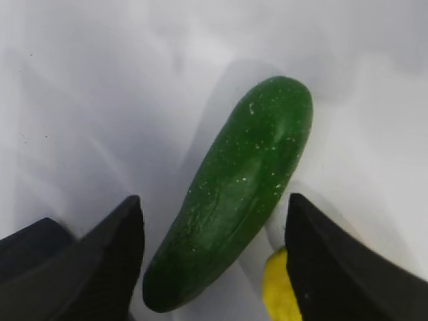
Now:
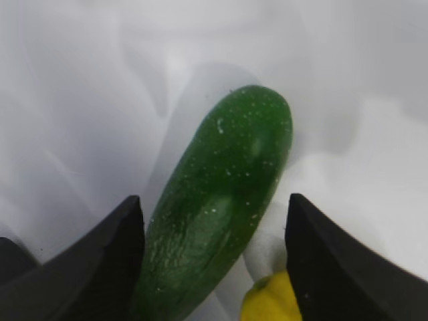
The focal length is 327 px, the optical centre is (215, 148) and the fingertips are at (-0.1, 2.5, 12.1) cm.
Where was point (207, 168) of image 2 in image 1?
[239, 144]
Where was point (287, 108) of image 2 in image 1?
[308, 94]
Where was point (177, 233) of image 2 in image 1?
[212, 200]
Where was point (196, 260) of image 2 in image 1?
[228, 223]
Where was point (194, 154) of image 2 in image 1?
[229, 132]
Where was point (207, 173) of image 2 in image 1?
[240, 147]
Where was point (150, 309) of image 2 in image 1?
[186, 267]
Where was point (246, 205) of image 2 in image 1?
[271, 175]
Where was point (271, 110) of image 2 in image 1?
[295, 95]
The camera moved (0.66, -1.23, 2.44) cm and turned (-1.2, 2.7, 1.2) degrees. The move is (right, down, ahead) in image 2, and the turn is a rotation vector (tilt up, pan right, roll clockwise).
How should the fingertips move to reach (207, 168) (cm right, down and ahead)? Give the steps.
In image 1: (239, 144)
Lens distortion: small
Without the rotation = (239, 144) rotated by (1.2, -2.7, -1.2) degrees = (223, 137)
Parallax in y = 137 − 168 = -31 px
Pixels from centre = 137 − 148 = -11 px
Depth = (focal length × move down − pixels from centre × move ahead) / parallax = (327 × (-1.23) − (-11) × 2.44) / (-31) = (-402.21 − (-26.84)) / (-31) = -375.37 / (-31) = 12.1 cm
Right of the camera = (x − centre x) × depth / focal length = (207 − 215) × 12.1 / 327 = -0.3 cm
Down from the camera = (y − centre y) × depth / focal length = (168 − 148) × 12.1 / 327 = 0.7 cm
Offset = (right, down, depth) − fingertips = (-0.3, 0.7, 12.1) − (-0.1, 2.5, 12.1) = (-0.2, -1.8, 0.0) cm
Between the fingers? maybe
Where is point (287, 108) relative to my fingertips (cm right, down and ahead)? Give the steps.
In image 1: (308, 94)
Lens distortion: small
Without the rotation = (308, 94) rotated by (1.2, -2.7, -1.2) degrees = (291, 86)
Parallax in y = 86 − 108 = -22 px
Pixels from centre = 86 − 148 = -62 px
Depth = (focal length × move down − pixels from centre × move ahead) / parallax = (327 × (-1.23) − (-62) × 2.44) / (-22) = (-402.21 − (-151.28)) / (-22) = -250.93 / (-22) = 11.4 cm
Right of the camera = (x − centre x) × depth / focal length = (287 − 215) × 11.4 / 327 = 2.5 cm
Down from the camera = (y − centre y) × depth / focal length = (108 − 148) × 11.4 / 327 = -1.4 cm
Offset = (right, down, depth) − fingertips = (2.5, -1.4, 11.4) − (-0.1, 2.5, 12.1) = (2.6, -3.9, -0.7) cm
Between the fingers? no
